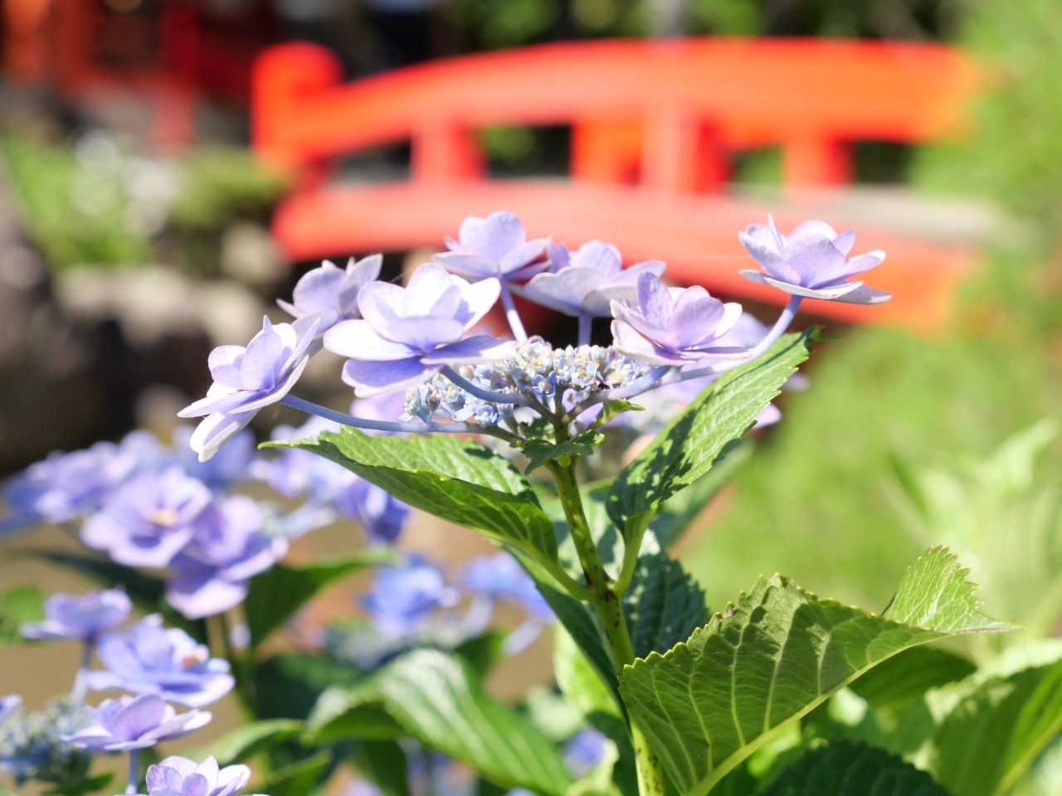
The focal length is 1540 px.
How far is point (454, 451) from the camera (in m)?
0.470
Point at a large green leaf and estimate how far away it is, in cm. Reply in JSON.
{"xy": [447, 484], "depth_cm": 41.5}
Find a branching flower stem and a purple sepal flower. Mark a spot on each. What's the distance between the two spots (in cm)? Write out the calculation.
Branching flower stem: pixel (394, 424), depth ~ 41.6 cm
Purple sepal flower: pixel (414, 330), depth ~ 38.9 cm
Difference in the image plane ~ 2.6 cm
Depth difference = 41.6 - 38.9 = 2.7 cm
Straight-line distance = sqrt(difference in the image plane**2 + depth difference**2) = sqrt(2.6**2 + 2.7**2) = 3.7 cm
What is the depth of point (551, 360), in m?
0.416
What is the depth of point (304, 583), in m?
0.624
